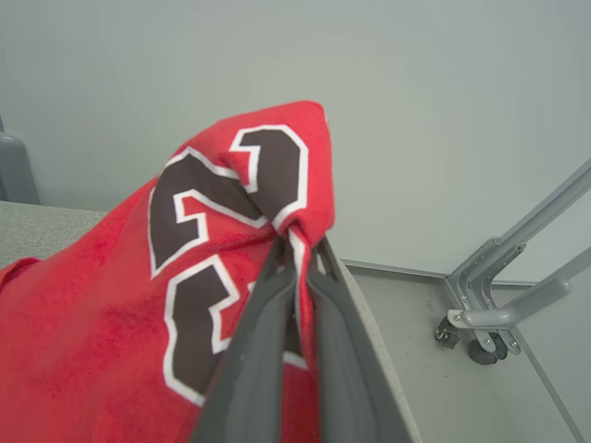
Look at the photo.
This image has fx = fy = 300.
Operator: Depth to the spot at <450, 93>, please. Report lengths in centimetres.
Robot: In this image, the depth of the spot at <450, 93> is roughly 46.2 centimetres.
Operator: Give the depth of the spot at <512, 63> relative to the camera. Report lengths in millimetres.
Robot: The z-distance from the camera to the spot at <512, 63> is 436 millimetres.
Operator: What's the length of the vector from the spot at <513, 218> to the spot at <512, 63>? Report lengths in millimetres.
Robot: The estimated distance from the spot at <512, 63> to the spot at <513, 218> is 422 millimetres.
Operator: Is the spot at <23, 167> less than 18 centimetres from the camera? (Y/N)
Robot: N
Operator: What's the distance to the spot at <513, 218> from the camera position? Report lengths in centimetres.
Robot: The distance from the camera to the spot at <513, 218> is 71.8 centimetres.
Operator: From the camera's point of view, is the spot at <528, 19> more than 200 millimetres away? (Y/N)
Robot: Y
